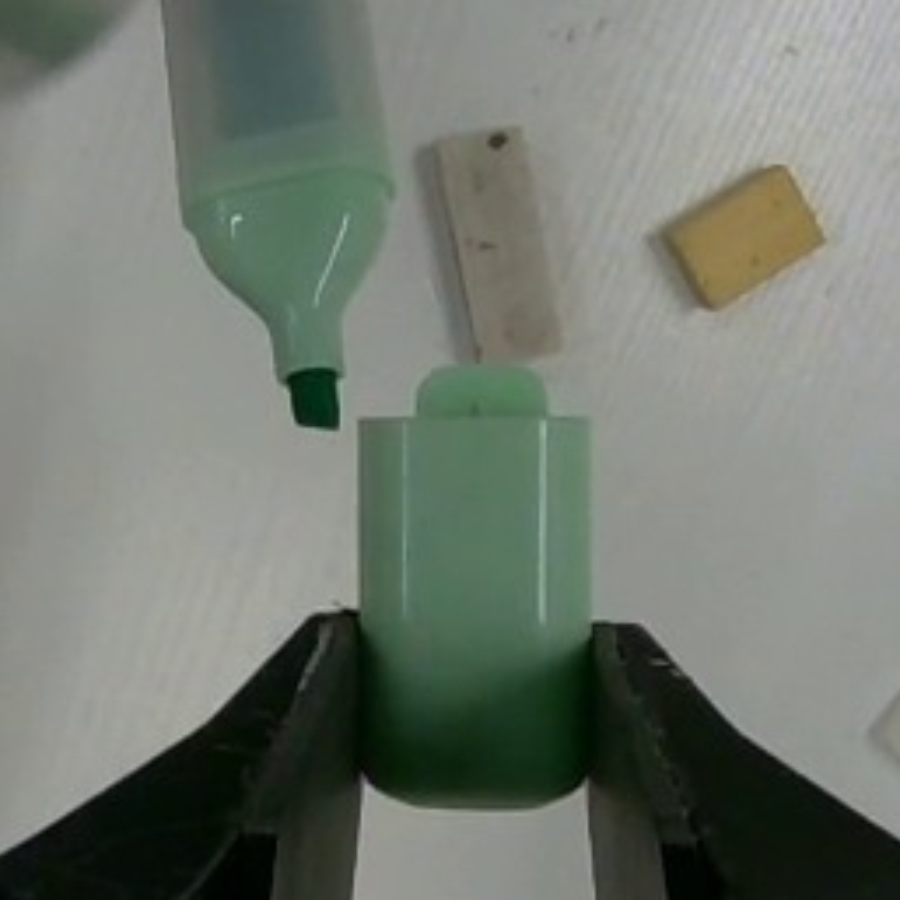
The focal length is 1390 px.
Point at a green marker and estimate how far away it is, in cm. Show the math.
Location: (271, 82)
Edge pixels: (173, 90), (372, 71)
Apparent span = sqrt((372 - 173)**2 + (90 - 71)**2) = 200 px
Real span ~ 2.3 cm
Distance from the camera = focal length * real span / apparent span = 1390 * 2.3 / 200 = 16.0 cm
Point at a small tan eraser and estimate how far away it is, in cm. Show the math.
Location: (754, 229)
Edge pixels: (683, 275), (804, 199)
Apparent span = sqrt((804 - 683)**2 + (275 - 199)**2) = 143 px
Real span ~ 3.4 cm
Distance from the camera = focal length * real span / apparent span = 1390 * 3.4 / 143 = 33.0 cm
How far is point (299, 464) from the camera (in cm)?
33.3
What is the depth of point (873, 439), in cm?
35.2
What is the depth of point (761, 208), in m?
0.33
